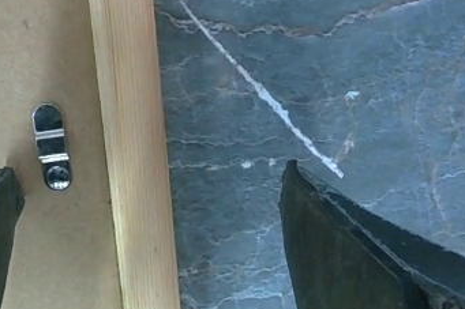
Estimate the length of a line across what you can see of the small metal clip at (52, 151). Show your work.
True size ≈ 2.4 cm
Endpoints: (43, 103), (60, 189)
Size in the image = √((60 − 43)² + (189 − 103)²) = 88 px
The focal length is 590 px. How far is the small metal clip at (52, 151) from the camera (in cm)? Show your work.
Depth = focal length × true size ÷ size in the image = 590 × 2.4 ÷ 88 = 16.1 cm
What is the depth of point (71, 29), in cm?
15.6
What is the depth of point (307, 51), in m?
0.160
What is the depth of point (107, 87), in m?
0.151
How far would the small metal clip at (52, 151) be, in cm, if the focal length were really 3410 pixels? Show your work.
Depth = focal length × true size ÷ size in the image = 3410 × 2.4 ÷ 88 = 93.0 cm
